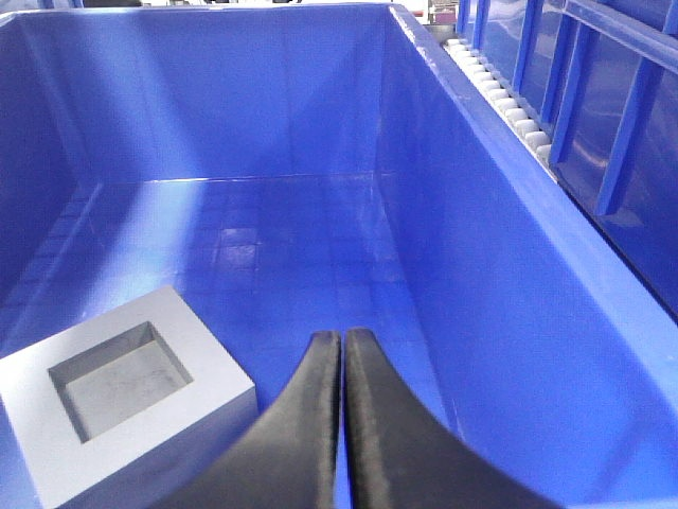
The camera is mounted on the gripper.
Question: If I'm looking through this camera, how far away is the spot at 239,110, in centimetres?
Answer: 51.0 cm

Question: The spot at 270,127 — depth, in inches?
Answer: 20.6 in

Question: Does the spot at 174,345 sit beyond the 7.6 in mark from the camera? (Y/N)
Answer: Y

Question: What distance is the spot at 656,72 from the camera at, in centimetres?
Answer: 38.3 cm

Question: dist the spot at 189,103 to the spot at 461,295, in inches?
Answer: 13.5 in

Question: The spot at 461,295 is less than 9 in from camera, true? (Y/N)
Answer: N

